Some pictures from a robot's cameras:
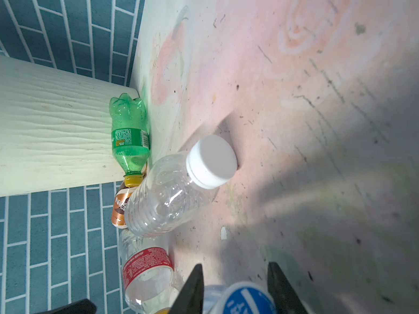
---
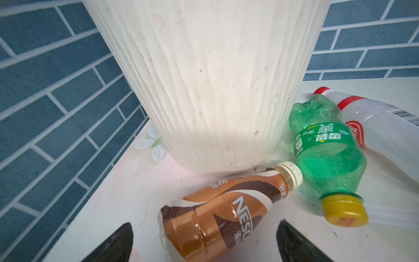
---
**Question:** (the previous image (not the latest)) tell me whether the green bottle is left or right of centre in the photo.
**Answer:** left

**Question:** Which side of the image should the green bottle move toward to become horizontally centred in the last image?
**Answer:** left

